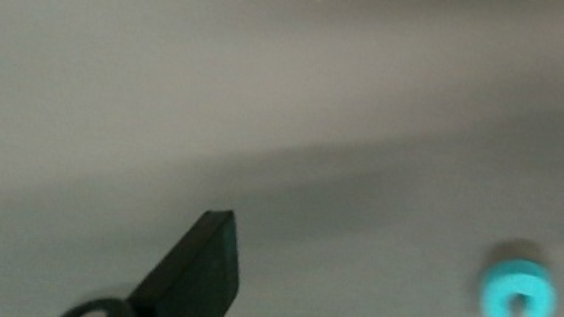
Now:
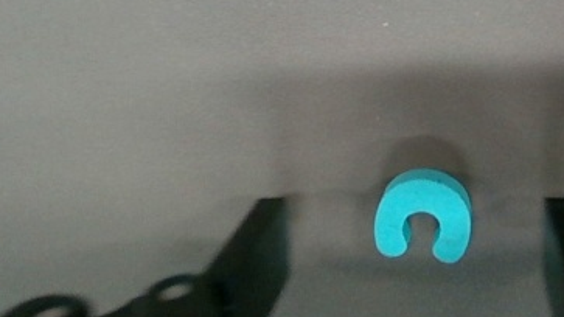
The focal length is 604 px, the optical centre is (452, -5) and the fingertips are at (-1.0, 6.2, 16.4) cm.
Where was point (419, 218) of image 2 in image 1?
[517, 298]
